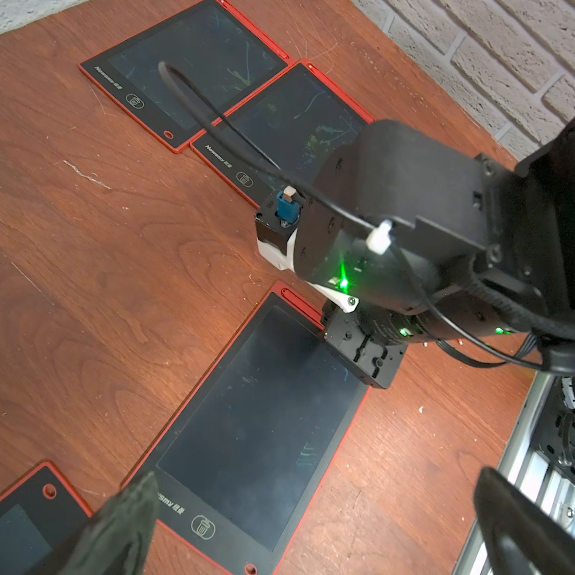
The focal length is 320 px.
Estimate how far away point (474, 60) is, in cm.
50.1
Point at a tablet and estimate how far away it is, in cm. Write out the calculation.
Pixel: (207, 40)
Opposite edges: (155, 25), (221, 109)
Apparent span = sqrt((221 - 155)**2 + (109 - 25)**2) = 107 px
Physical span ~ 13.4 cm
Distance from the camera = focal length * physical span / apparent span = 320 * 13.4 / 107 = 40.1 cm
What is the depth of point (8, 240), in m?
0.290
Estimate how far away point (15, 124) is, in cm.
32.1
